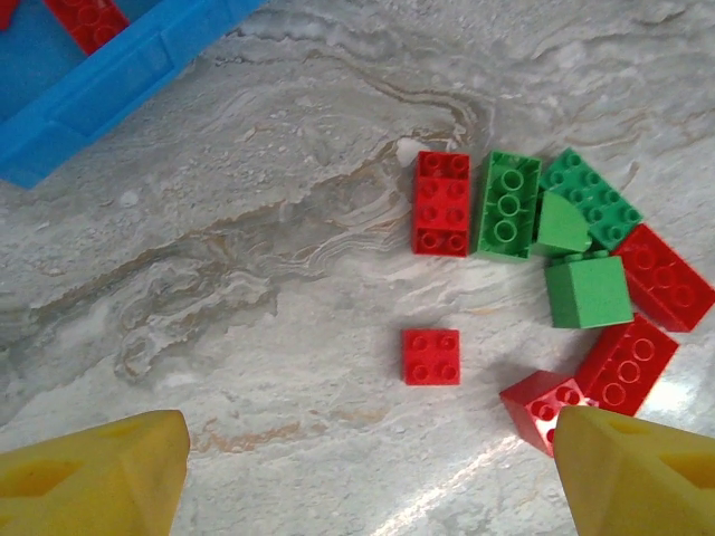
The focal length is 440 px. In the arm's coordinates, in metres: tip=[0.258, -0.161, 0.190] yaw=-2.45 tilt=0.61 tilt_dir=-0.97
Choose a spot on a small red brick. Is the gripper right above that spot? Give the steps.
Small red brick: at (431, 357)
Where the gripper would land: (352, 373)
Error right in the image ~ 0.045 m
Error up in the image ~ 0.010 m
Image right, in the arm's axes = (cos(yaw), sin(yaw)) = (cos(-2.45), sin(-2.45)) = (-0.770, -0.638)
Image up, in the arm's axes = (-sin(yaw), cos(yaw)) = (0.638, -0.770)
Move = error right * image right + error up * image up = 0.045 * (-0.770, -0.638) + 0.010 * (0.638, -0.770) = (-0.028, -0.036) m
Target = tip + move = (0.258, -0.161) + (-0.028, -0.036) = (0.230, -0.197) m
Distance to move = sqrt((-0.028)**2 + (-0.036)**2) = 0.046 m
Lined up (within 0.02 m)? 0.046 >= 0.02, so no
